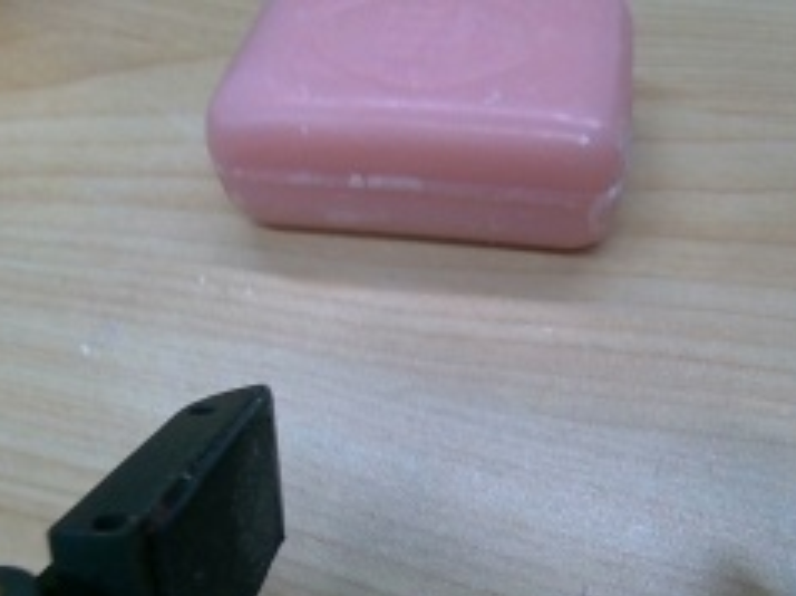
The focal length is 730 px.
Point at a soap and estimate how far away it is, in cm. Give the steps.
Location: (429, 108)
Endpoints: (209, 125), (630, 125)
Size in pixels = 630 − 209 = 421 px
Physical size ≈ 7.6 cm
Distance from the camera = focal length × physical size / size in pixels = 730 × 7.6 / 421 = 13.2 cm
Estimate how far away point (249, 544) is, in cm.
8.4
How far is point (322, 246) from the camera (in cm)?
14.9
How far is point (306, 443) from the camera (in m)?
0.127
